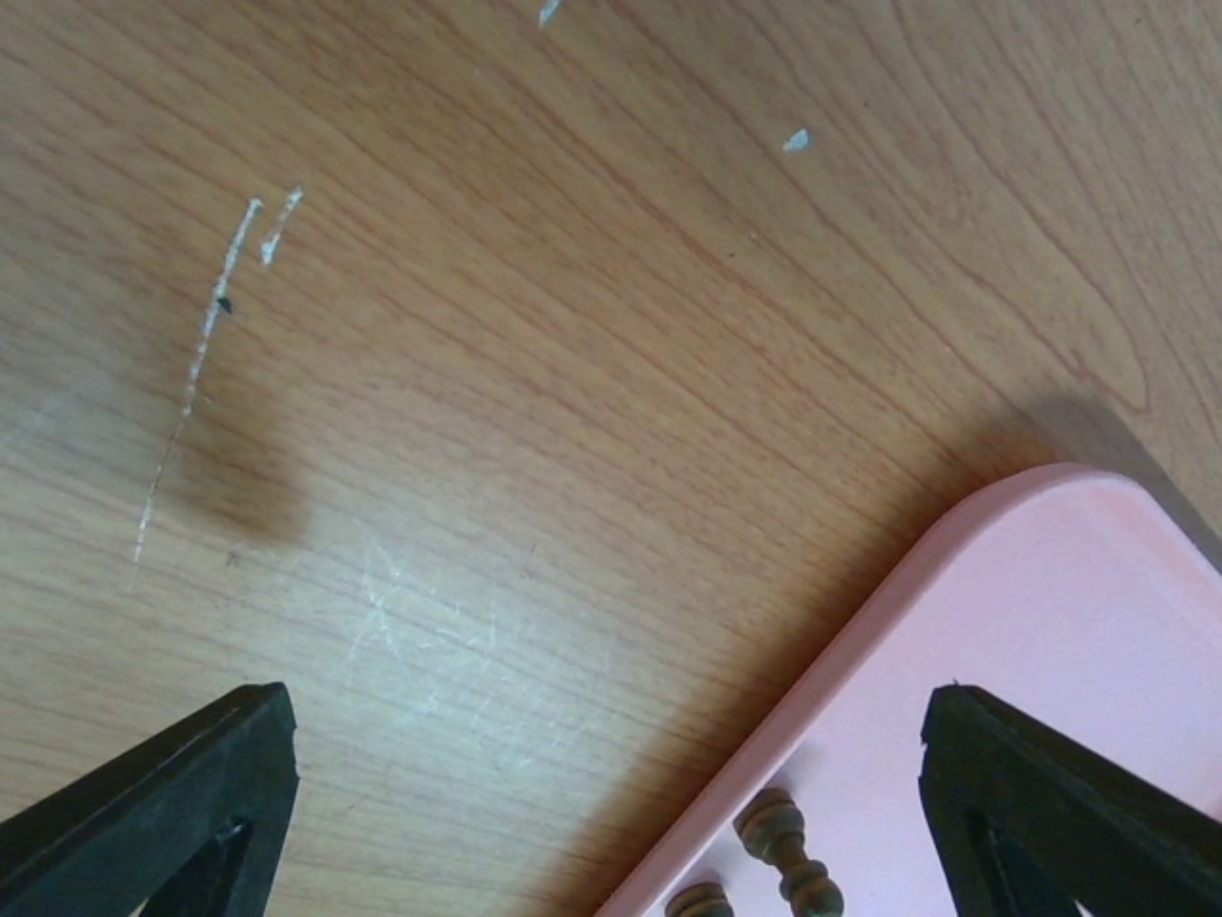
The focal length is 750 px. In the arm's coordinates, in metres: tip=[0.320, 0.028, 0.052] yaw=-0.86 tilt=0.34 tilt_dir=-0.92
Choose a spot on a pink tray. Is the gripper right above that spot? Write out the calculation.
Pink tray: at (1054, 593)
Going straight down, the gripper lands at: (534, 568)
Error right in the picture ≈ 0.124 m
Error up in the picture ≈ -0.033 m
Picture right, in the arm's axes = (cos(yaw), sin(yaw)) = (cos(-0.86), sin(-0.86)) = (0.652, -0.758)
Picture up, in the arm's axes = (-sin(yaw), cos(yaw)) = (0.758, 0.652)
Move = error right · picture right + error up · picture up = 0.124 · (0.652, -0.758) + (-0.033) · (0.758, 0.652) = (0.056, -0.116) m
New position = tip + move = (0.320, 0.028) + (0.056, -0.116) = (0.376, -0.088) m
Distance to move = √(0.056² + (-0.116)²) = 0.129 m
Lined up (within 0.02 m)? 0.129 ≥ 0.02, so no
